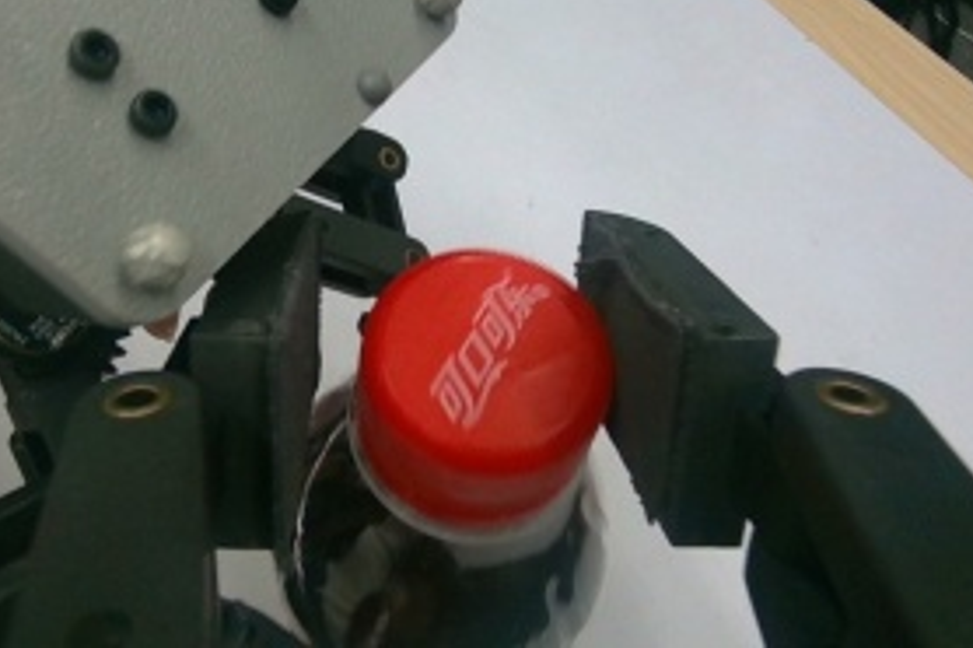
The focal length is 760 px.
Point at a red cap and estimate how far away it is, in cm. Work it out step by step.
Position in the image: (484, 362)
Opposite edges: (464, 528), (502, 257)
Apparent span = √((502 − 464)² + (528 − 257)²) = 274 px
True span ≈ 3.9 cm
Depth = focal length × true span ÷ apparent span = 760 × 3.9 ÷ 274 = 10.8 cm
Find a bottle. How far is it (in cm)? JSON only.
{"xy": [449, 555], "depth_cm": 11.4}
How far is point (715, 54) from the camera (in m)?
0.449
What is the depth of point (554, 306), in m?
0.112
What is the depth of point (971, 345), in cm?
33.6
